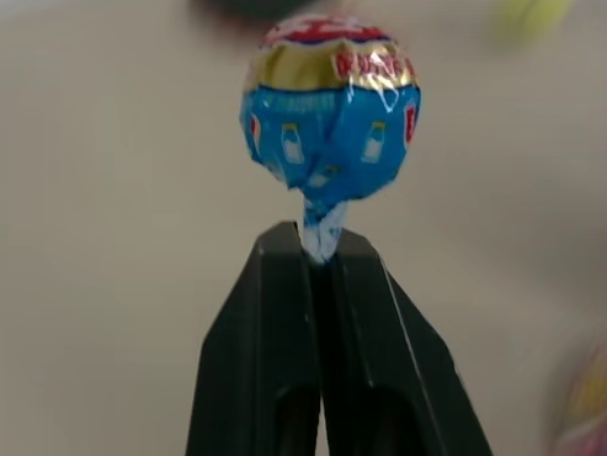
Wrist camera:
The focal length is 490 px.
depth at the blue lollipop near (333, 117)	0.071m
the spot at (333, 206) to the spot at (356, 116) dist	0.015m
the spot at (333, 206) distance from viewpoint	0.078m
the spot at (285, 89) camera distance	0.074m
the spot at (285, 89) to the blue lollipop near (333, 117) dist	0.009m
